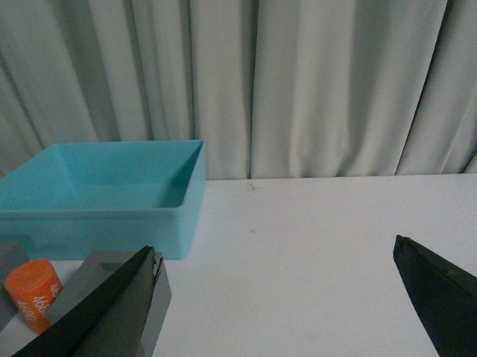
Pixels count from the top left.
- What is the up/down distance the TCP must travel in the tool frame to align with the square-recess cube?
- down by 236 mm
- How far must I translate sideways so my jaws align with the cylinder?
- left by 230 mm
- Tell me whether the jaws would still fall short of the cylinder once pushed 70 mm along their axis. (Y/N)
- Y
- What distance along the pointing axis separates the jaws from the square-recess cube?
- 141 mm
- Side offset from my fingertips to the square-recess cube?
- left by 106 mm
